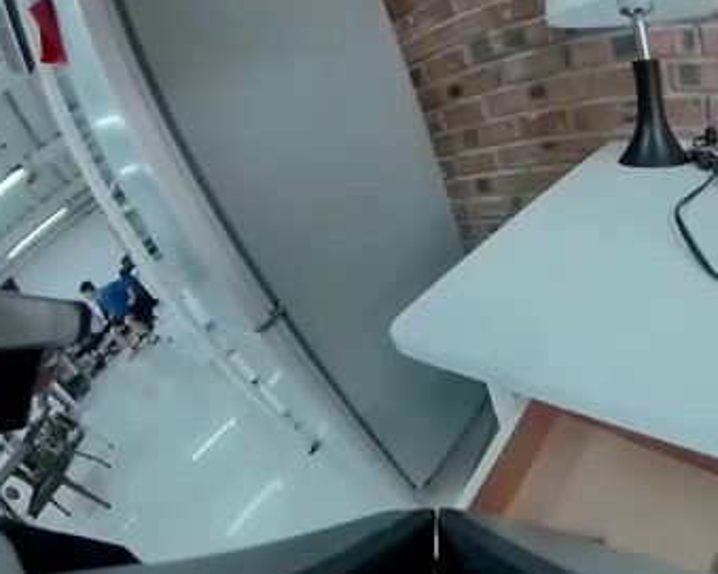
The image puts point x=621, y=244 at a depth of 7.6 inches.
The camera's distance to point x=280, y=422 comes out to 46.0 inches.
Between point x=176, y=164 and the open drawer at x=659, y=505, the one more in the foreground is the open drawer at x=659, y=505.
From the lens, point x=373, y=500 is about 33.6 inches away.
As the crow flies, the open drawer at x=659, y=505 to point x=373, y=500 is 33.8 inches.
Between point x=255, y=511 and point x=452, y=193, the greater distance from the camera belongs to point x=255, y=511.
The depth at point x=289, y=142 is 21.6 inches.
